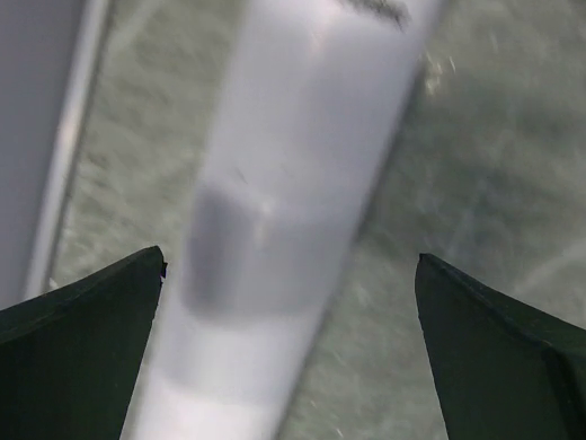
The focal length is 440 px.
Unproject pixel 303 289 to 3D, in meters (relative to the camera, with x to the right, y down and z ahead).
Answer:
(0.004, 0.027, 0.172)

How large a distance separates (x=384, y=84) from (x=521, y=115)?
79mm

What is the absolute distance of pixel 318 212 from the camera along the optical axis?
0.512 ft

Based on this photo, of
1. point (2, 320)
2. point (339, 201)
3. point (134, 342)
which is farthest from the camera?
point (339, 201)

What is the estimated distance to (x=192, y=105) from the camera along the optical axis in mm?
212

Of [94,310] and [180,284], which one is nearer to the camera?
[94,310]

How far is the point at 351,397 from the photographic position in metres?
0.24

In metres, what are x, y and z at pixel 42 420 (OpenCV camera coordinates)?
(-0.048, 0.038, 0.085)

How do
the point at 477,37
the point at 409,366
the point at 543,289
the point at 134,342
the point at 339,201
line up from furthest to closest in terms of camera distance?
1. the point at 409,366
2. the point at 543,289
3. the point at 477,37
4. the point at 339,201
5. the point at 134,342

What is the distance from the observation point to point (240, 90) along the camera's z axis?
14.8 cm

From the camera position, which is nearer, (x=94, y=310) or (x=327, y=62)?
(x=94, y=310)

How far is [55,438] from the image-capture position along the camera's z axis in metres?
0.09

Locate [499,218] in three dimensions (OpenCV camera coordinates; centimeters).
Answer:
(9.3, -0.1, 19.6)

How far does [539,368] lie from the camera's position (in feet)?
0.23

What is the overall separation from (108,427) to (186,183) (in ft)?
0.43

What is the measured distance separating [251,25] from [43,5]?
0.433 ft

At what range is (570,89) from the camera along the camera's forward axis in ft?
0.58

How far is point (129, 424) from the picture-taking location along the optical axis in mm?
272

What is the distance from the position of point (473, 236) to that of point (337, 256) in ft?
0.23

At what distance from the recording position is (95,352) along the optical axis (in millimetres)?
106

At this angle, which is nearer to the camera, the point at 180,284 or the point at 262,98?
the point at 262,98

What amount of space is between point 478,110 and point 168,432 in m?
0.19

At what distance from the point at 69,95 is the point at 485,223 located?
0.709ft
